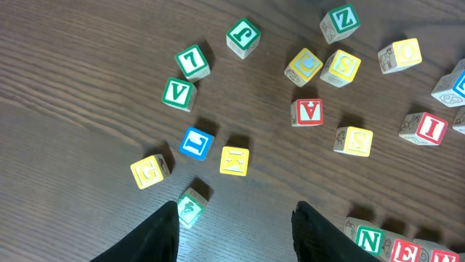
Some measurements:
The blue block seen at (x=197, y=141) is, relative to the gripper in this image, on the left.
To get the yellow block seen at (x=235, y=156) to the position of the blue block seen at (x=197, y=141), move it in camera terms 0.04 m to the left, 0.02 m up and 0.00 m forward.
